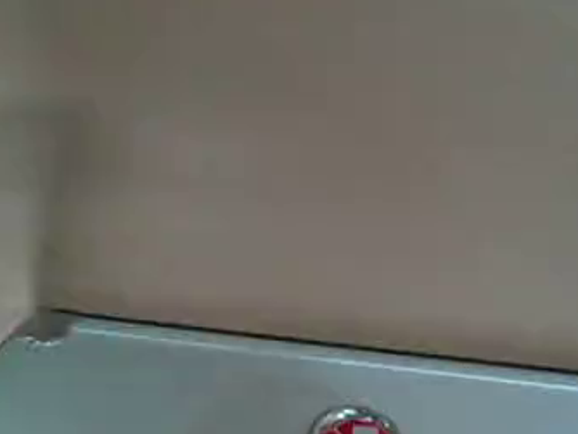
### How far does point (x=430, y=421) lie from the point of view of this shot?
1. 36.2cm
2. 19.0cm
2

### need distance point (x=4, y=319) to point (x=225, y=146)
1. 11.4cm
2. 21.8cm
1

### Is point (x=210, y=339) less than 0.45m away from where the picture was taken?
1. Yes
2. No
1

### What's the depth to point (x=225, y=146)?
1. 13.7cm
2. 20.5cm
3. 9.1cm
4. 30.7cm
2

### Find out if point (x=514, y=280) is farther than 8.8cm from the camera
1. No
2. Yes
2

